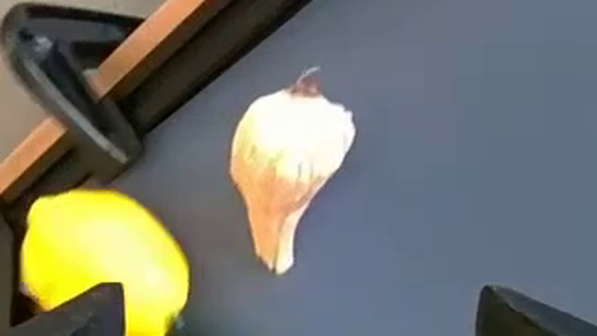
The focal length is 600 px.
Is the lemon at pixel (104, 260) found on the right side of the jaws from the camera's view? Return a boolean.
False

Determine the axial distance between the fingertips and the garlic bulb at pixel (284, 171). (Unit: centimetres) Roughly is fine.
8 centimetres

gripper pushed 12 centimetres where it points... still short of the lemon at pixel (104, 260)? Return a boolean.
False

